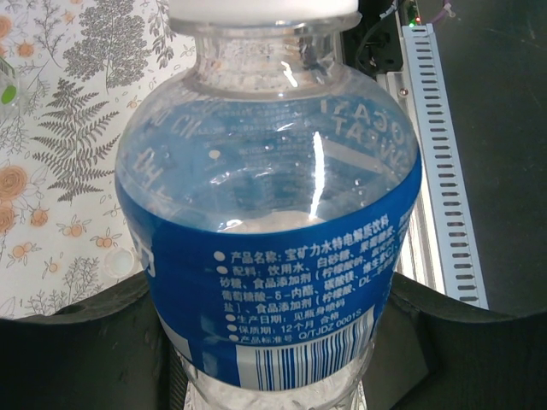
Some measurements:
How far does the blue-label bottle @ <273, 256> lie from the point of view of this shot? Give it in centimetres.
~5.1 cm.
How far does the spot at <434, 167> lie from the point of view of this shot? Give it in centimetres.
~37.2 cm.
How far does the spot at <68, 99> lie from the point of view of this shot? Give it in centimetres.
~39.3 cm.
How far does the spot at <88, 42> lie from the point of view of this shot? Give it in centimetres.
~41.6 cm.
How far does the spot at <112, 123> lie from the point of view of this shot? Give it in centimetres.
~38.5 cm.
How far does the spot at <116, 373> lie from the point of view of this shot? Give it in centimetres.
~7.0 cm.
